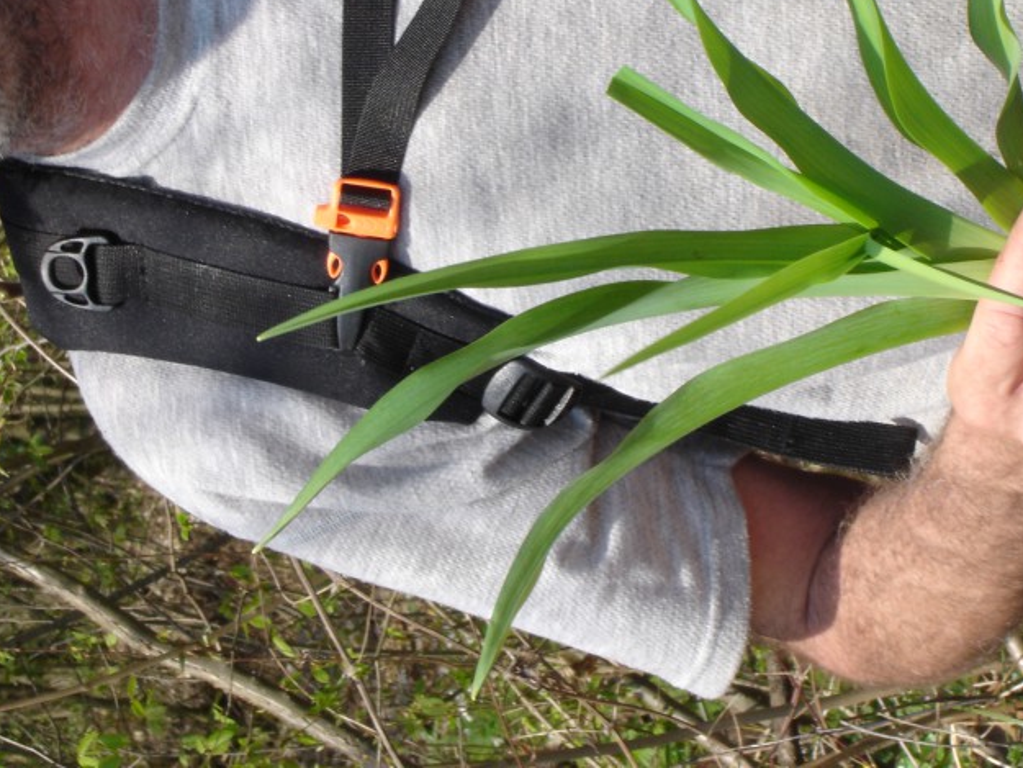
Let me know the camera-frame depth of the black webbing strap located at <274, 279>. 78.9 cm
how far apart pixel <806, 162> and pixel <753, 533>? 31.8 cm
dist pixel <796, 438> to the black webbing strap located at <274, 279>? 24.9 cm
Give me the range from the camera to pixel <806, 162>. 61.1 cm
